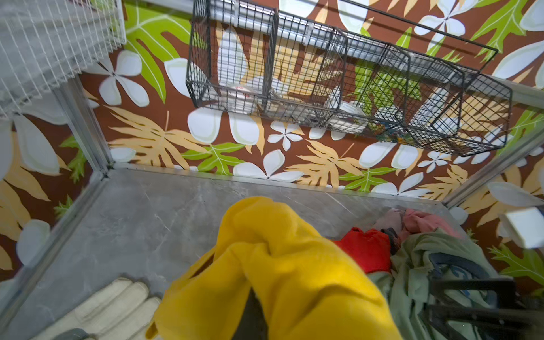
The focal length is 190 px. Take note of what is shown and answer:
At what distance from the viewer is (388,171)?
25.51 inches

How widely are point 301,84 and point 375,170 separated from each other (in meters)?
0.394

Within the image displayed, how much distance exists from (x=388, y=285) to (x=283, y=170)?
37.5 cm

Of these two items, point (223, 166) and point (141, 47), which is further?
point (223, 166)

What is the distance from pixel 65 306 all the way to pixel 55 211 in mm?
218

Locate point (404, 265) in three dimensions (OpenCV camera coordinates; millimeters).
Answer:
(273, 187, 389)

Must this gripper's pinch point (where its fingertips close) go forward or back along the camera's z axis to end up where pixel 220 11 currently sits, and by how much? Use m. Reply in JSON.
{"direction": "forward", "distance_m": 0.227}

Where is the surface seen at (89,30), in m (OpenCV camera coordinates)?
(-0.245, -0.174, 0.257)

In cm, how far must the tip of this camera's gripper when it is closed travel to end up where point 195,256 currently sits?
38.4

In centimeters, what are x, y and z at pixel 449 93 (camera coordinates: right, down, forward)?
(42.8, -16.6, 45.6)

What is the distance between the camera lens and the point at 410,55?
1.211ft

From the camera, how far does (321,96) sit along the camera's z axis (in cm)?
45.9

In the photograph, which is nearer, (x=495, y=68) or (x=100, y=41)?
(x=100, y=41)

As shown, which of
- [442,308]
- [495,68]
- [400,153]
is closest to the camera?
[442,308]

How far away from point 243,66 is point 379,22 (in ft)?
0.907

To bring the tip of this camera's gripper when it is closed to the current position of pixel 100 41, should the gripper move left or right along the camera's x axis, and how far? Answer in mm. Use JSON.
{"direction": "left", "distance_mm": 245}

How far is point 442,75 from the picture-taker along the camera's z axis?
15.79 inches

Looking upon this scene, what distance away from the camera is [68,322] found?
11.87 inches

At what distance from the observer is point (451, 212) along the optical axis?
765mm

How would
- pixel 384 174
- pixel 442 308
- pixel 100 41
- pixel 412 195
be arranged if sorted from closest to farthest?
pixel 442 308 < pixel 100 41 < pixel 384 174 < pixel 412 195

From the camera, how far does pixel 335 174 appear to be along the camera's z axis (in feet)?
2.116

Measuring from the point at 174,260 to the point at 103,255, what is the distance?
0.134 m

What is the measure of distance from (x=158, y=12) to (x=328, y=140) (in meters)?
0.464

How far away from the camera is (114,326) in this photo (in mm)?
308

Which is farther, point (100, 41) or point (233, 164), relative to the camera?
point (233, 164)

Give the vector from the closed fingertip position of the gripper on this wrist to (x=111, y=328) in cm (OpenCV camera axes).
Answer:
(-25.6, 19.1, 21.2)

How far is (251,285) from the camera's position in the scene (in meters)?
0.081
